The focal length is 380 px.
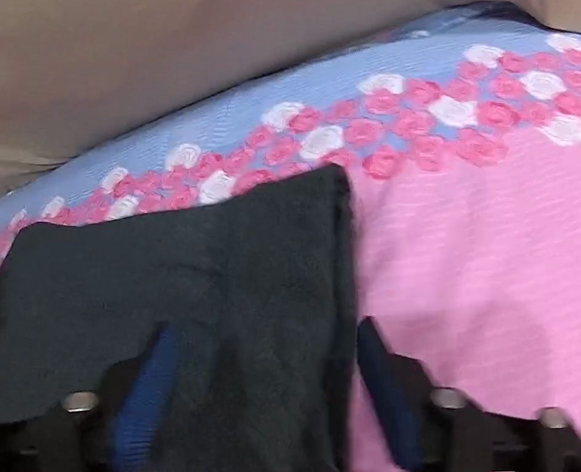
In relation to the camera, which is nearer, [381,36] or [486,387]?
[486,387]

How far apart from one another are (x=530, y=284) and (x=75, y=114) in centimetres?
46.2

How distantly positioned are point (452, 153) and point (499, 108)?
0.068 meters

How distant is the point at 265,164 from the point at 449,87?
167 millimetres

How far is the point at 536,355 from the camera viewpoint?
143 mm

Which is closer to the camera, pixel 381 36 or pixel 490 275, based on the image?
pixel 490 275

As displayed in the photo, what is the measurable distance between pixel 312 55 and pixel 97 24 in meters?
0.222

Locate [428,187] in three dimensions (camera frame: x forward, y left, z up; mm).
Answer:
(230, -88, 31)

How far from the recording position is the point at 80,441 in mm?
61

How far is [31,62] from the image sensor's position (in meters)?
0.289

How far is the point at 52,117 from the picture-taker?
37.7 cm

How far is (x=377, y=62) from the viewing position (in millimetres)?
332

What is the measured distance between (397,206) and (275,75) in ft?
0.760

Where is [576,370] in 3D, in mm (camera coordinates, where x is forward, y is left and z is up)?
(129, -131, -61)

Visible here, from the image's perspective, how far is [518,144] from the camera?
8.81 inches

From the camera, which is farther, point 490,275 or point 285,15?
point 285,15

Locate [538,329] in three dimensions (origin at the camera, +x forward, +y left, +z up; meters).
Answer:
(0.150, -0.119, -0.044)

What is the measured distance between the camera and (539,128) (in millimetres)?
225

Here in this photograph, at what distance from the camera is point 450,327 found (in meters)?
0.169

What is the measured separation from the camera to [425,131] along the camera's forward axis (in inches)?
10.19

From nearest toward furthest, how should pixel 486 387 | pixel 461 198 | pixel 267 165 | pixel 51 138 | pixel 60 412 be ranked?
pixel 60 412, pixel 486 387, pixel 461 198, pixel 267 165, pixel 51 138

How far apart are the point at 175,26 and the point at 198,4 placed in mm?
33

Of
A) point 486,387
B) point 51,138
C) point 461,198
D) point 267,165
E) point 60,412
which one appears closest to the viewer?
point 60,412
